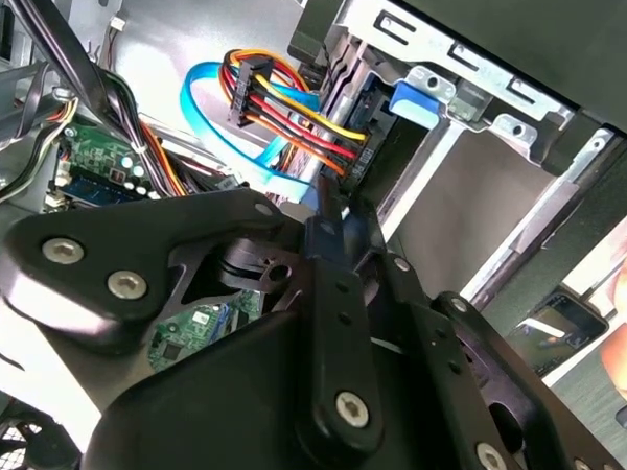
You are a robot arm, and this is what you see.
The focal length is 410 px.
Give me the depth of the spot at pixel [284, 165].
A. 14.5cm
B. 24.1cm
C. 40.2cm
B.
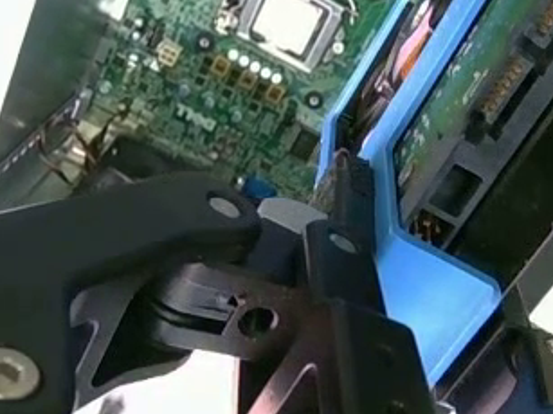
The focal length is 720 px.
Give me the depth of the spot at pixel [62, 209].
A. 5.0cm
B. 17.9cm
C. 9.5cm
C.
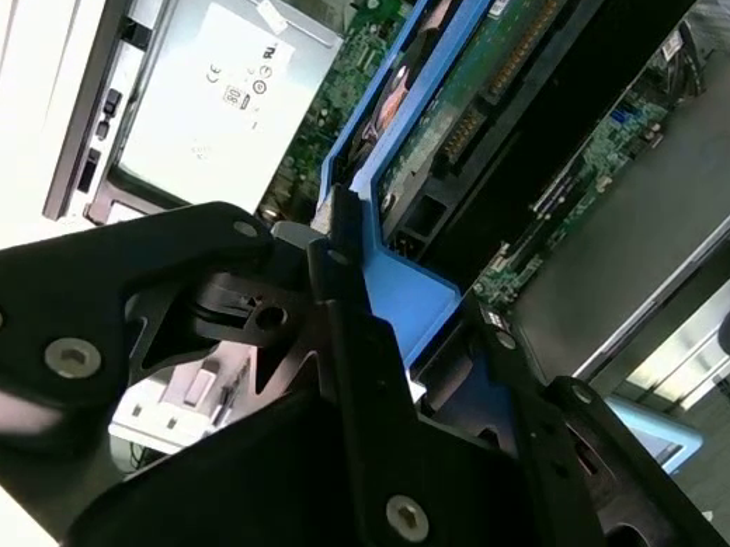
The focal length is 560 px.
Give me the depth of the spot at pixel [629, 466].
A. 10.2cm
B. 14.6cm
A.
